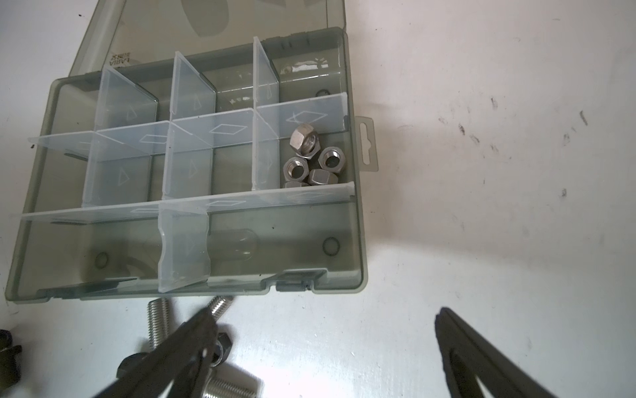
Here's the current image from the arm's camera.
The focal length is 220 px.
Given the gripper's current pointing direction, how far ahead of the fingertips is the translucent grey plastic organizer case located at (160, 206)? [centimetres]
8.3 cm in the pointing direction.

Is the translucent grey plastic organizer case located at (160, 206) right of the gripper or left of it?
Should be left.

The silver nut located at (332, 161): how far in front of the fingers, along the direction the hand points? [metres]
Around 0.140 m to go.

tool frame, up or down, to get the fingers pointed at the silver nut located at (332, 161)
The gripper should go up.

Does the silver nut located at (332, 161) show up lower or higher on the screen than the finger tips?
The silver nut located at (332, 161) is higher in the image.

